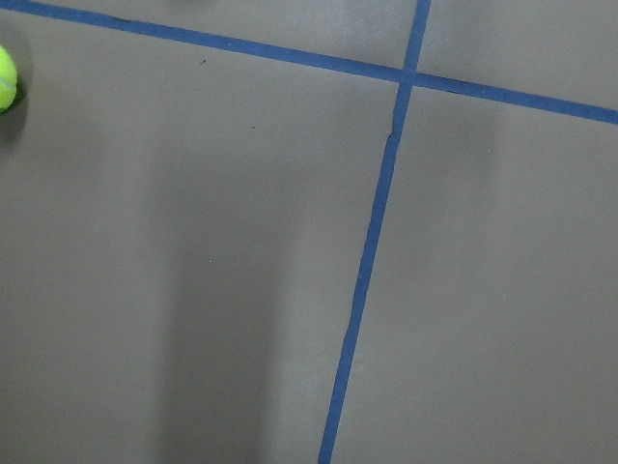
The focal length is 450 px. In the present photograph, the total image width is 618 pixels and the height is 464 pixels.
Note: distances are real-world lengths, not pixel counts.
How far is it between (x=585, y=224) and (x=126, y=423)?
400 millimetres

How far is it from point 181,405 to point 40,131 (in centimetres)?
25.1

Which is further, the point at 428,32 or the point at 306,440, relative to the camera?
the point at 306,440

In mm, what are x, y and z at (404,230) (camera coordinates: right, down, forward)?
(73, 0, 348)

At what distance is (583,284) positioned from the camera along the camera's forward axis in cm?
34.2

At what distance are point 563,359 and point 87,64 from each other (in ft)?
1.450

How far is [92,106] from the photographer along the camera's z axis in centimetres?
35.9

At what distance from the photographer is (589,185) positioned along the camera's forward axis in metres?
0.338

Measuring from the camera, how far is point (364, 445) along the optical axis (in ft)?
1.178

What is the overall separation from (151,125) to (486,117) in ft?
0.859

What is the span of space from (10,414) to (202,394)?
0.552 feet

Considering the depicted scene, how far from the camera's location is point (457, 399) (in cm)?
35.3

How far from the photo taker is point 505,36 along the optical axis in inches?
13.26

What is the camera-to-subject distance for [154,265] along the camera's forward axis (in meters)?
0.362

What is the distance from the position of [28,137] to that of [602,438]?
1.696 ft

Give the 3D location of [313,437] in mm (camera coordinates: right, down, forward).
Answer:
(3, 167, 362)

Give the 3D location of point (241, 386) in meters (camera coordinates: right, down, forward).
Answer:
(-0.056, 0.126, 0.363)

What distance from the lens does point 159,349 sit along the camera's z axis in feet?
1.200

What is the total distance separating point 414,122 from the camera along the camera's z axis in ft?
1.129
